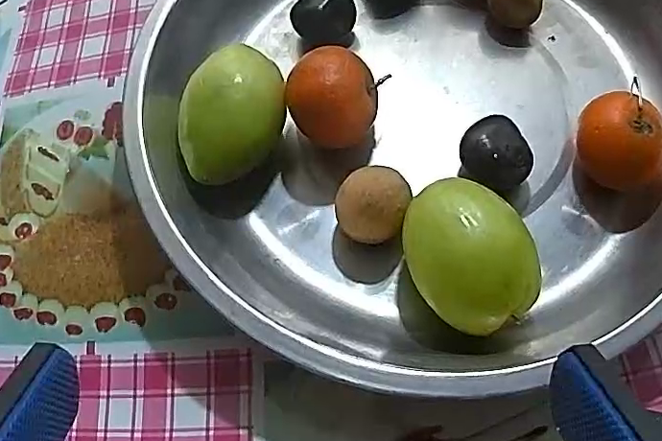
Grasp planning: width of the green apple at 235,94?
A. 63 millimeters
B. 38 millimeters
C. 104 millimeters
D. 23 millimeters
B
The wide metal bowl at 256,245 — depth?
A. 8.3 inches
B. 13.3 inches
A
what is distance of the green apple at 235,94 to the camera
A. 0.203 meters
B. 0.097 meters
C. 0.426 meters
A
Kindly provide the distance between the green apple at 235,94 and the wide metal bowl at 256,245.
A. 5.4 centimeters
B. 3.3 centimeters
A
